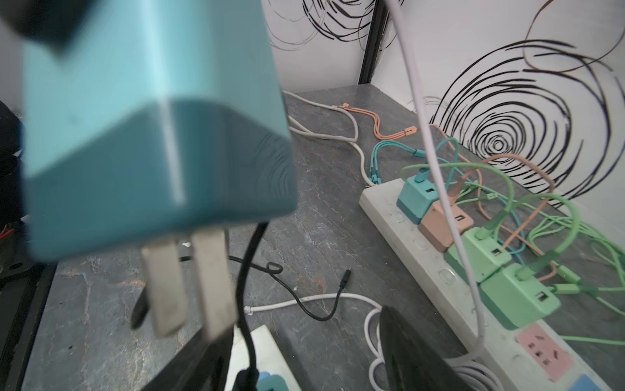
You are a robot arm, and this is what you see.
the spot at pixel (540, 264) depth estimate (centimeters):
18
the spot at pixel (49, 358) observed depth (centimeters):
20
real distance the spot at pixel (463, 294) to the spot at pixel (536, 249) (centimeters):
18
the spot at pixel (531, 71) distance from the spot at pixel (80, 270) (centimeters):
76
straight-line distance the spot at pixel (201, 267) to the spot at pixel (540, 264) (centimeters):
26
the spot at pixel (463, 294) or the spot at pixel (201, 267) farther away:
spot at pixel (463, 294)
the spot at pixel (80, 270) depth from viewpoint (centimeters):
25
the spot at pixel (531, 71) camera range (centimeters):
41
